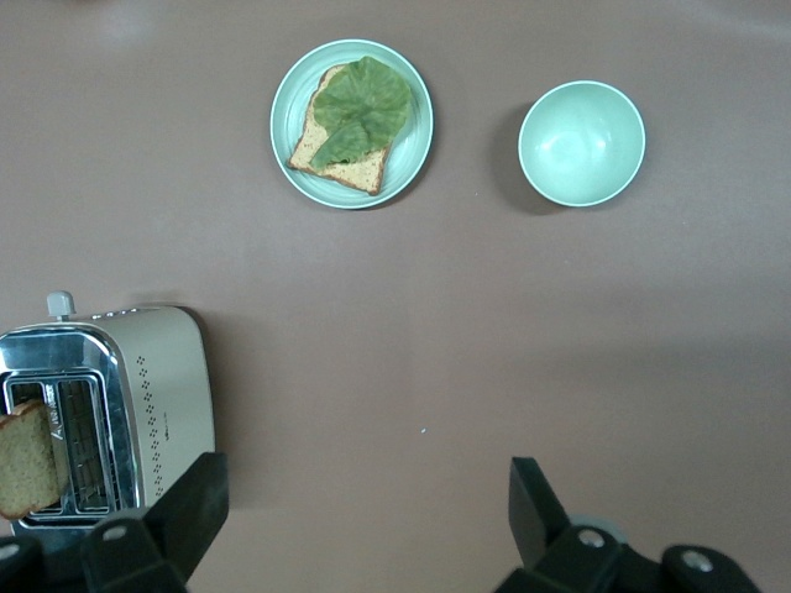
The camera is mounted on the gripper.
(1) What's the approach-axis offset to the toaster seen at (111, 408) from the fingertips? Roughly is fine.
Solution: About 0.30 meters.
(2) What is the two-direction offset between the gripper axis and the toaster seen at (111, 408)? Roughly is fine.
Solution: 0.28 meters left / 0.07 meters down.
